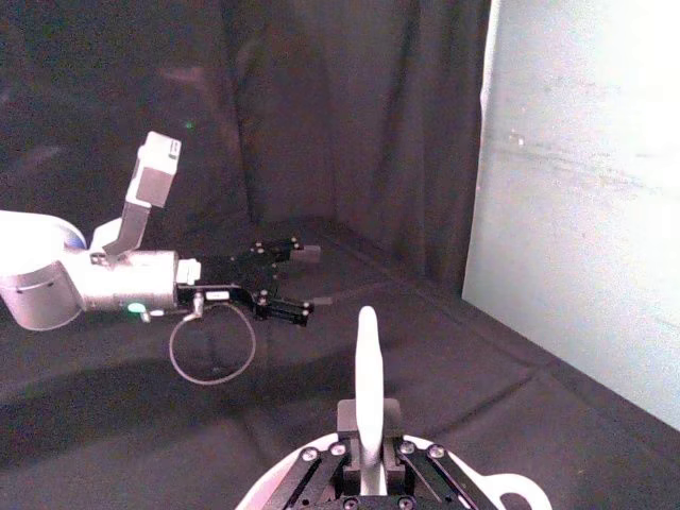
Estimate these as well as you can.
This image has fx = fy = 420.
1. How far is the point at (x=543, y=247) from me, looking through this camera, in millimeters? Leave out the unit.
814
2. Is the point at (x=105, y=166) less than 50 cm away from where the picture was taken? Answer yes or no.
No
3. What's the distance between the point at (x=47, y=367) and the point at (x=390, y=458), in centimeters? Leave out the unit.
49.1
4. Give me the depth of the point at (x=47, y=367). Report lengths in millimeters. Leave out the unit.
471
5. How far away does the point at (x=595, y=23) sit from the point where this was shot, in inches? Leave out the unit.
25.7
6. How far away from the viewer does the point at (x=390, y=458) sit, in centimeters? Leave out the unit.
12.9
